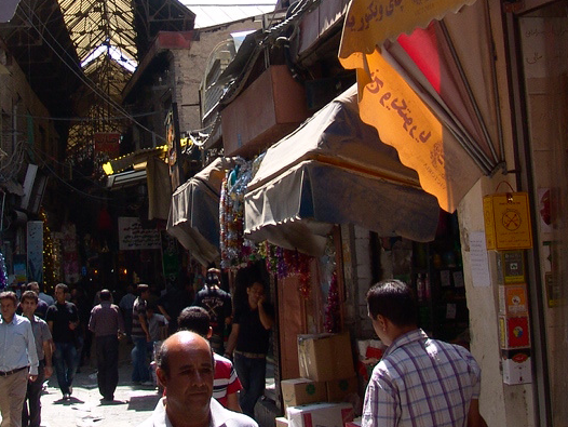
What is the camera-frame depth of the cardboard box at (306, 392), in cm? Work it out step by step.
Opposite edges: (281, 394), (325, 388)
Physical size across the view ≈ 37.6 cm
Size in pixels = √((325 − 281)² + (394 − 388)²) = 44 px
Focal length ≈ 1040 px
Distance = focal length × physical size / size in pixels = 1040 × 37.6 / 44 = 888.7 cm
